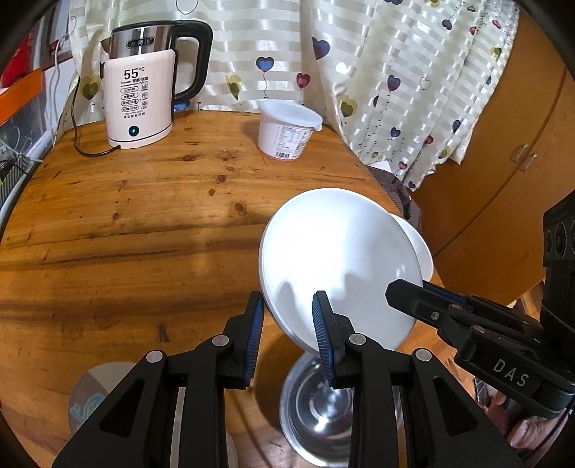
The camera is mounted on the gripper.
How far away from the viewer does the table seen at (126, 234) sit?
around 0.218 m
For the log: distance between the white plate seen at (338, 252) and point (284, 198)?
around 0.184 m
In this photo, does the white plate seen at (338, 252) lie less than 0.3 m from the point the shot was taken from? Write 1 for yes and 0 for no.
1
Between point (331, 405) and the table seen at (126, 234), how far is it?
around 0.298 m
